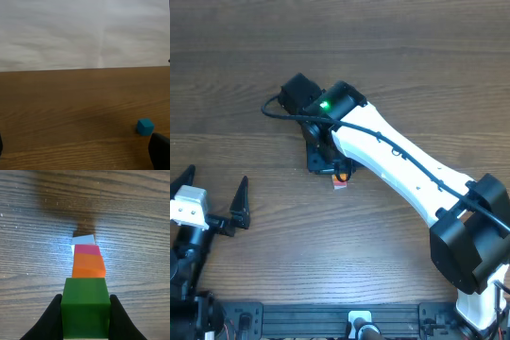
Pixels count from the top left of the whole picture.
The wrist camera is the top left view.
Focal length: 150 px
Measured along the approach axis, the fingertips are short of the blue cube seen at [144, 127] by 20 cm.
